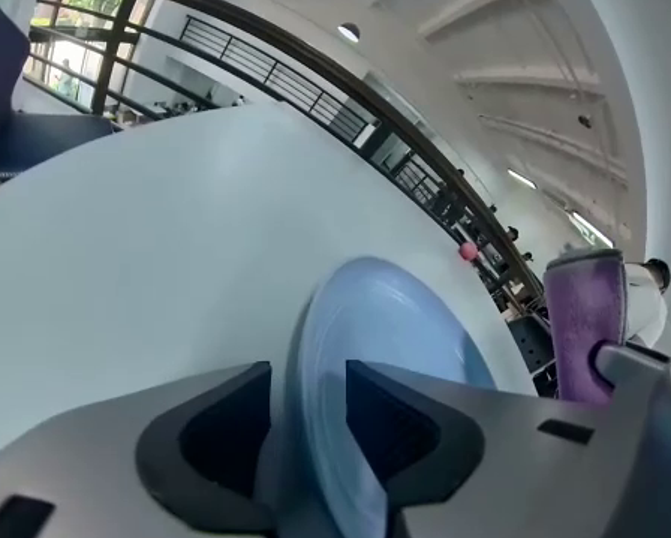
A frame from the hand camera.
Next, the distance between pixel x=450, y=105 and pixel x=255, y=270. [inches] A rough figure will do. 271 in.
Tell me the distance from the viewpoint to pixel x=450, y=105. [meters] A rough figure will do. 4.73 m.
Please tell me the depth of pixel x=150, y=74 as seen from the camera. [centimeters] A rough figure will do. 62 cm.
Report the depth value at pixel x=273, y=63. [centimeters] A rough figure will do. 435 cm.
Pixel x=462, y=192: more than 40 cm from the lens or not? Yes.
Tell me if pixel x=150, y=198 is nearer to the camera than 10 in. Yes.
